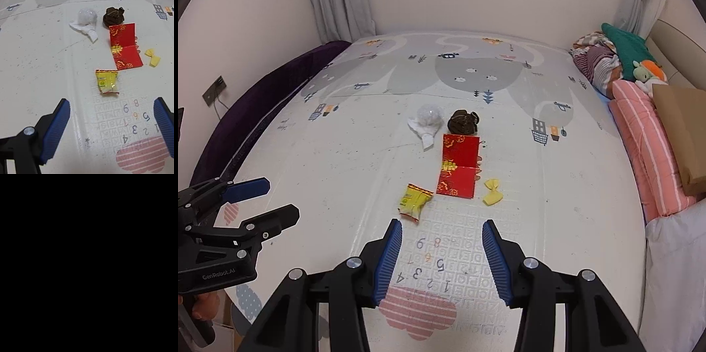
Q1. If I'm looking through this camera, how far away is the play mat seen at x=16, y=55?
1: 87 cm
2: 30 cm
3: 51 cm
A1. 3

Q2. How far does the spot at x=44, y=110 lie from the point of view of this shot?
1: 62 cm
2: 43 cm
A2. 2

Q3. Work out how far the spot at x=169, y=80 is from the camera's viewpoint.
1: 23 cm
2: 44 cm
A3. 2

Q4. From where the camera is, is the spot at x=149, y=68 the more distant one compared to the spot at x=154, y=1?
1: Yes
2: No
A4. 2

Q5. Which one is closer up, the spot at x=103, y=162 or the spot at x=0, y=156?
1: the spot at x=0, y=156
2: the spot at x=103, y=162
A5. 1

